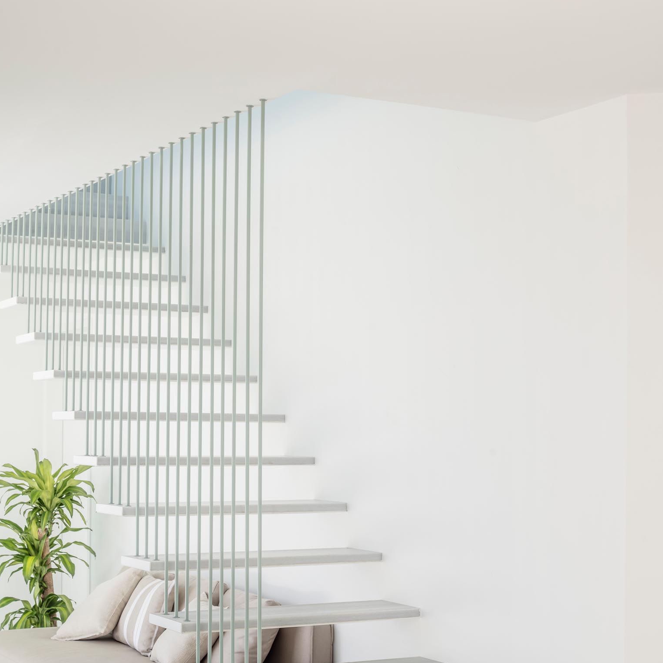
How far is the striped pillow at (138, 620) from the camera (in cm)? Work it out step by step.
Endpoints: (173, 580), (136, 650)
Real span: about 35.2 cm
Apparent span = sqrt((173 - 136)^2 + (650 - 580)^2) = 79 px
Focal length: about 1130 px
Distance from the camera = focal length * real span / apparent span = 1130 * 35.2 / 79 = 503.5 cm
